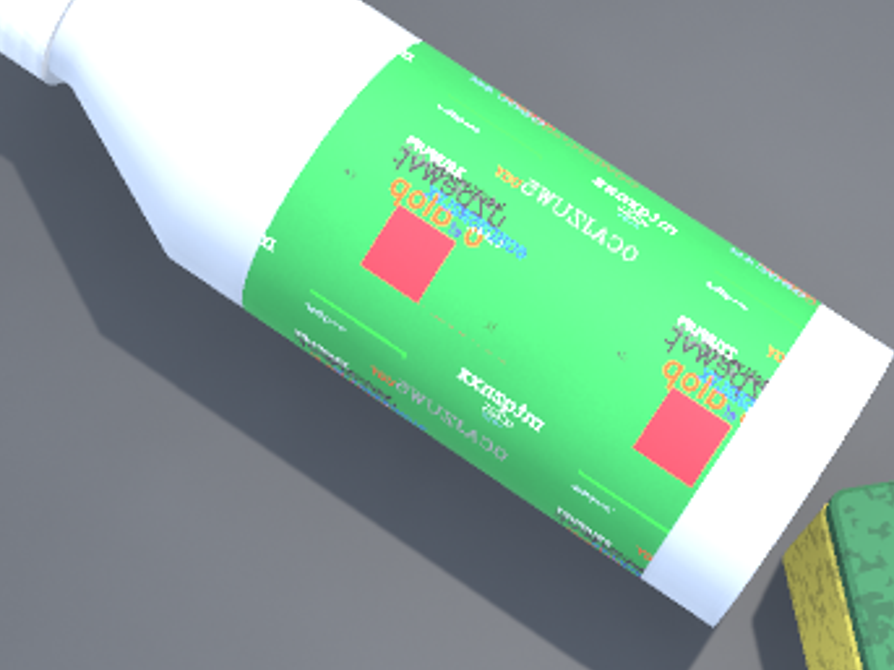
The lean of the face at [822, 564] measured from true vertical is 0 degrees.
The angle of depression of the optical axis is 70 degrees.
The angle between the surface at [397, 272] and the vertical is 54 degrees.
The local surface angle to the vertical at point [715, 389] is 81 degrees.
